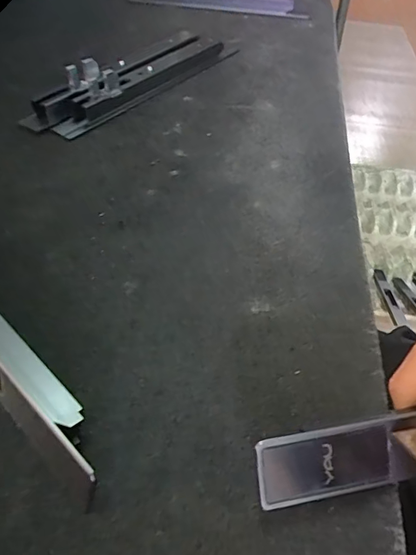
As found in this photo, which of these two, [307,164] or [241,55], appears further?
[241,55]

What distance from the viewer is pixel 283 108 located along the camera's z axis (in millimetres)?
356

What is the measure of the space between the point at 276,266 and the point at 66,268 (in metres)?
0.12

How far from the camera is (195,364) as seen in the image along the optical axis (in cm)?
20.4

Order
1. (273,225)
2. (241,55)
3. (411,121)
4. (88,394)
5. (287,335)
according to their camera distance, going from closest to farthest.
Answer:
(88,394), (287,335), (273,225), (241,55), (411,121)

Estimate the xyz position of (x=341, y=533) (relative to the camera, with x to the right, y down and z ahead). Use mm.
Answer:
(51, 97, 160)

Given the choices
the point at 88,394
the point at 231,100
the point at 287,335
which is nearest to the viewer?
the point at 88,394

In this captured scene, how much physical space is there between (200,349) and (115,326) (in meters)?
0.04

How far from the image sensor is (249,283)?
23.6 cm

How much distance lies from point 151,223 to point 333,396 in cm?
14.7

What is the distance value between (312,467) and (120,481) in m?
0.08

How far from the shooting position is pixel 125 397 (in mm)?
192

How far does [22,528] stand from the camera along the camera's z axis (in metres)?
0.16

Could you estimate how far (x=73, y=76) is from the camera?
327 mm

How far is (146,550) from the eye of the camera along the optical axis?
0.15 metres

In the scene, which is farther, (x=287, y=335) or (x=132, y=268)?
(x=132, y=268)

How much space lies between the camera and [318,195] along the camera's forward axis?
28.8cm

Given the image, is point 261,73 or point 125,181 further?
point 261,73

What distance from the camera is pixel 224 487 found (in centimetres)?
16.9

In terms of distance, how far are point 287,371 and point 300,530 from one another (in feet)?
0.22

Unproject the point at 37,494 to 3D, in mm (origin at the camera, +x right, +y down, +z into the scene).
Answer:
(-67, 84, 164)

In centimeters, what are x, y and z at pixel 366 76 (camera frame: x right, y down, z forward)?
(67.9, -85.9, 179.8)

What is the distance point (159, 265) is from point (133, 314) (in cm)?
3.6
